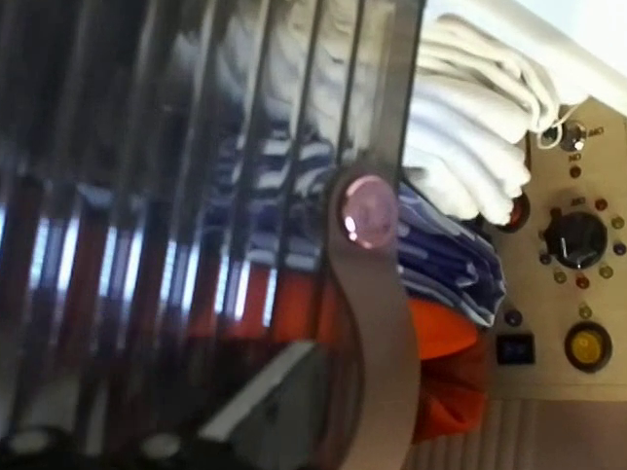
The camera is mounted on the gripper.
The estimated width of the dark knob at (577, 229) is 2.9 cm.
